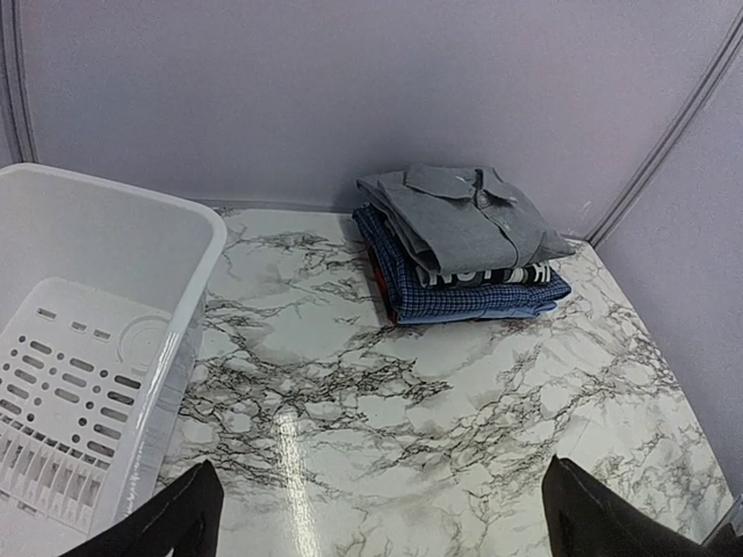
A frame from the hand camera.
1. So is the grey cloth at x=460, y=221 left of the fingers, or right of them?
right
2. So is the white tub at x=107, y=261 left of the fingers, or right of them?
left
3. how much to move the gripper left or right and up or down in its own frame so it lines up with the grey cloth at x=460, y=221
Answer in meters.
right: 0.098 meters, then down: 0.036 meters
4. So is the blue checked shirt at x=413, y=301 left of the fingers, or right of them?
right
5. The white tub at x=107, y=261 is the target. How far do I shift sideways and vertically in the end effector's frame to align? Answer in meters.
left: 0.287 meters, then down: 0.033 meters
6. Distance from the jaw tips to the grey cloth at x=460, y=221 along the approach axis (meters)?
approximately 0.400 meters
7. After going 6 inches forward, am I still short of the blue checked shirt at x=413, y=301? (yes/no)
yes
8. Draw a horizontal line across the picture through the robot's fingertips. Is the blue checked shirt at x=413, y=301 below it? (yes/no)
no
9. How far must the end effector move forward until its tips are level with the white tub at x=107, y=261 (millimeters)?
approximately 260 millimeters
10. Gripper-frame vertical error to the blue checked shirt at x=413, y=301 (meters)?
down: 0.120 meters
